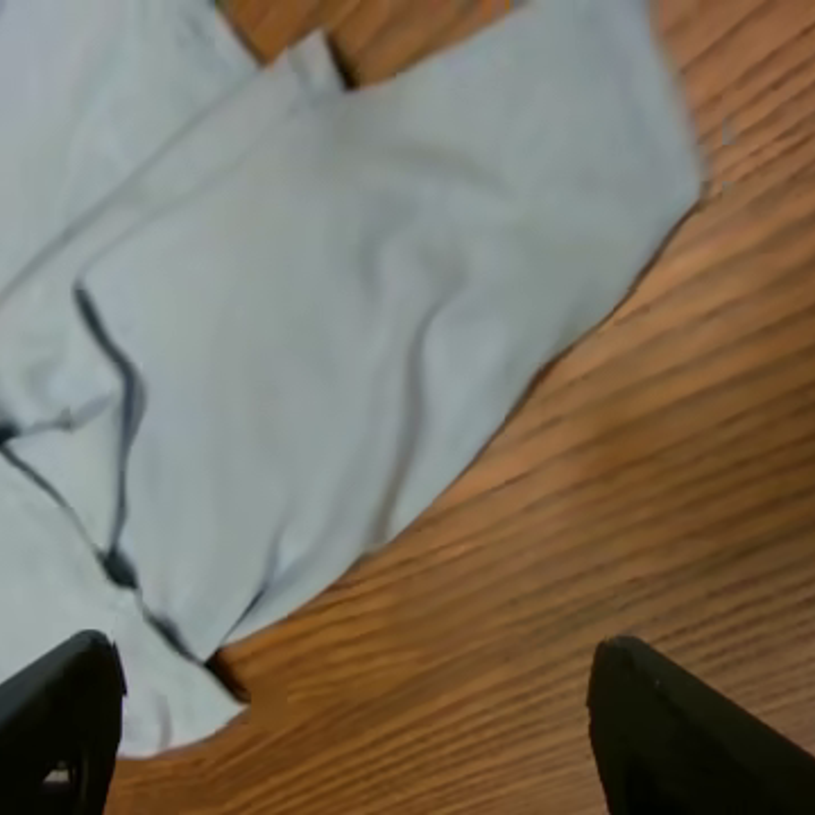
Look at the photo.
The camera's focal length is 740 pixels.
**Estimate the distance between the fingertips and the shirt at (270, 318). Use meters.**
Distance is 0.158 meters.

